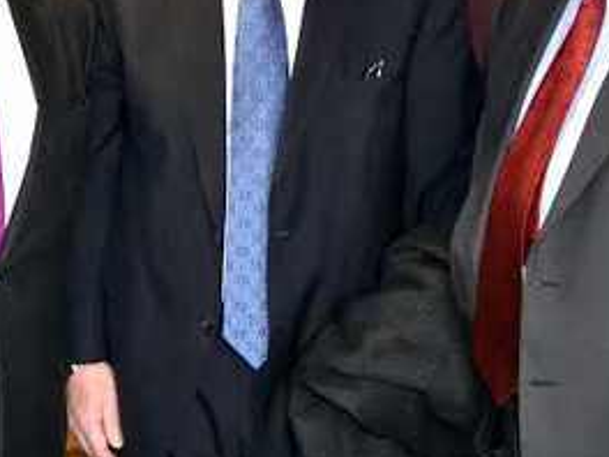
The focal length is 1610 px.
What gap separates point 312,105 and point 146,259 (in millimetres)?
358

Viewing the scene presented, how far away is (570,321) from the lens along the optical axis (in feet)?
7.17

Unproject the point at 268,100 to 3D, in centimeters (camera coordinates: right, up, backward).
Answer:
(-5, 19, -245)

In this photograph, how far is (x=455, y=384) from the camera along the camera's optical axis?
2.43m

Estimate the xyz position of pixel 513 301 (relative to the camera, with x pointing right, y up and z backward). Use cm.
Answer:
(29, -10, -231)

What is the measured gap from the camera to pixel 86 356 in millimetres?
2556

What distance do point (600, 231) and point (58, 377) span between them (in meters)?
0.90

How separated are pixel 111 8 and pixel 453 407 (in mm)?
822

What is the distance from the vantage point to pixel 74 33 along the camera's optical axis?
2541 millimetres

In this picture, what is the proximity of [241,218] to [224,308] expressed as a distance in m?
0.14

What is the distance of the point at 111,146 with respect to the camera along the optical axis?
2531 millimetres

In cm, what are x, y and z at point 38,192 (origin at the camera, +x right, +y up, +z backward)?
(-40, 5, -240)

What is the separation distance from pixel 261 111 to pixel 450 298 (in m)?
0.40

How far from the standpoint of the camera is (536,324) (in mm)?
2211

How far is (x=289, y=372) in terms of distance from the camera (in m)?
2.47

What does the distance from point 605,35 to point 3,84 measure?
2.93 ft

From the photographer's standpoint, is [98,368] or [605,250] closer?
[605,250]

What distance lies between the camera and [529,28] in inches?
97.4

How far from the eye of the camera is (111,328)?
257cm
